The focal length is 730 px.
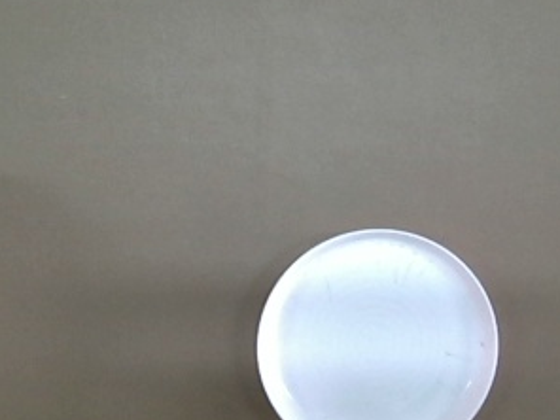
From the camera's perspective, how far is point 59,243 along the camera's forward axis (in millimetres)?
582

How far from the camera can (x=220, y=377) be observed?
0.581 metres

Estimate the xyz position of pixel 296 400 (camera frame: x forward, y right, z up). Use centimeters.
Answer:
(56.7, 1.3, -14.9)

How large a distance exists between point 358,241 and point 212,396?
171mm

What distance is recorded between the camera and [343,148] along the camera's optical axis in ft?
1.858

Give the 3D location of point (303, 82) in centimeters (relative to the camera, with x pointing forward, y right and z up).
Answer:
(56.5, 1.9, 9.7)

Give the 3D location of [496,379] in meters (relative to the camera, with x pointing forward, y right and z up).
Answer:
(0.569, 0.173, -0.135)

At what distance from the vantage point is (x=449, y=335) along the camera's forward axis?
56.5 centimetres

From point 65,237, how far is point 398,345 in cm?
27.4

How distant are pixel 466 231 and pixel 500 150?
68 mm

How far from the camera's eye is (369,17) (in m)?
0.560

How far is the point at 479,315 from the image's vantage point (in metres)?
0.553

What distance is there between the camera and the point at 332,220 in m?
0.570

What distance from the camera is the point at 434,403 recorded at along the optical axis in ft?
1.864

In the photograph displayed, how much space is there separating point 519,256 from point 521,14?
185 millimetres

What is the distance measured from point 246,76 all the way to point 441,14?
15.5cm

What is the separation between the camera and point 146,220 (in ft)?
1.894

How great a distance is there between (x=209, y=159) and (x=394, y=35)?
0.170 metres
